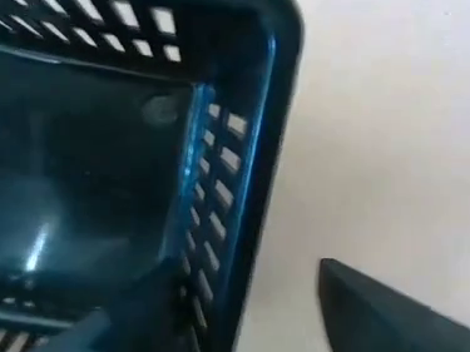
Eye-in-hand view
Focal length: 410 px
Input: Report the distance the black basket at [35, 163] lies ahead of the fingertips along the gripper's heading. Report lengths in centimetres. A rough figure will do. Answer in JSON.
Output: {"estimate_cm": 4}
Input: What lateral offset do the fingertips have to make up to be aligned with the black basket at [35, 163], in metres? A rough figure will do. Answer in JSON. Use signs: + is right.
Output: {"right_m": -0.07}
